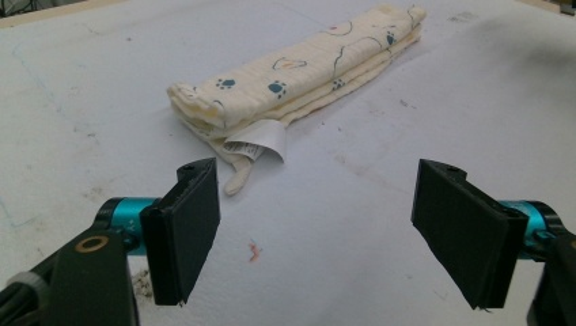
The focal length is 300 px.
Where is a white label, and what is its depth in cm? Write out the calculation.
Position in the image: (262, 143)
Edge pixels: (229, 138), (284, 140)
Span in the image = √((284 − 229)² + (140 − 138)²) = 55 px
Physical span ≈ 4.0 cm
Depth = focal length × physical span / span in the image = 300 × 4.0 / 55 = 21.8 cm
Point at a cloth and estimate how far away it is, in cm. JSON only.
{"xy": [299, 75], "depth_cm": 23.3}
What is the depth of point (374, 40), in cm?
28.6
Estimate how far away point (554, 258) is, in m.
0.062
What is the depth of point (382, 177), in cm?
20.9
